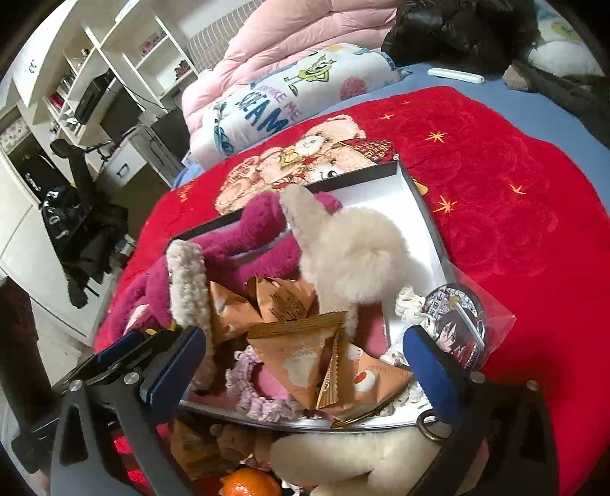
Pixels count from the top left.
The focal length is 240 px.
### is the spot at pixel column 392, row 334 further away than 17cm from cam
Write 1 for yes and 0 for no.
0

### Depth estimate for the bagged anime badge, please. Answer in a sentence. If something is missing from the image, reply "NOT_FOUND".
Looking through the camera, the bagged anime badge is about 9.4cm away.

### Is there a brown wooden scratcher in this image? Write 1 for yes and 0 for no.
0

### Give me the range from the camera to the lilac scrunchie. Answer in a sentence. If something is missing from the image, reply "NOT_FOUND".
From the look of it, the lilac scrunchie is 13.5cm from the camera.

